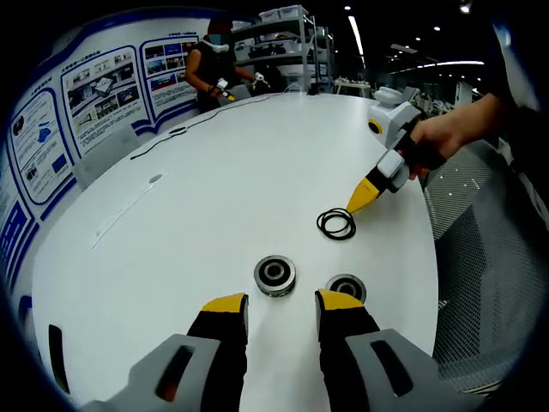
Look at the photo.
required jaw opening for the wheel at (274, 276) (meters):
0.04
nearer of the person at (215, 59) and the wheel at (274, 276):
wheel
